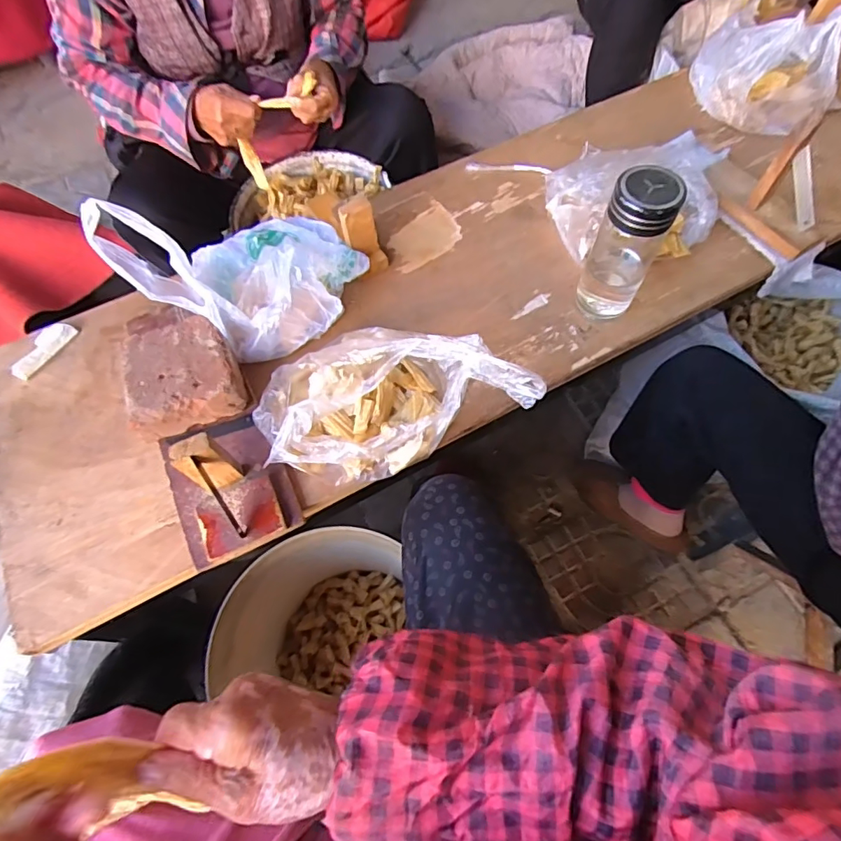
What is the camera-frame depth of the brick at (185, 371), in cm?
57.0
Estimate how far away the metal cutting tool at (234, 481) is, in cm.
49.8
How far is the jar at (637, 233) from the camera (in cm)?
56.2
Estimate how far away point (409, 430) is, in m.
0.478
